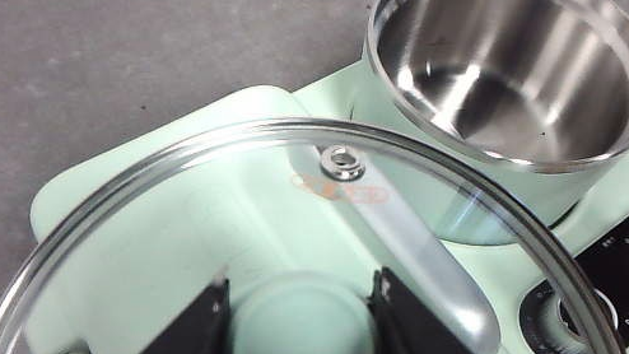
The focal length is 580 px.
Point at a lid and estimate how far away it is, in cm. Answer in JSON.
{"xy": [294, 223], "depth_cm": 29.7}
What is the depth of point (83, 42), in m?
0.485
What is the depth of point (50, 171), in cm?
41.4
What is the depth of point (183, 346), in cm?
9.0
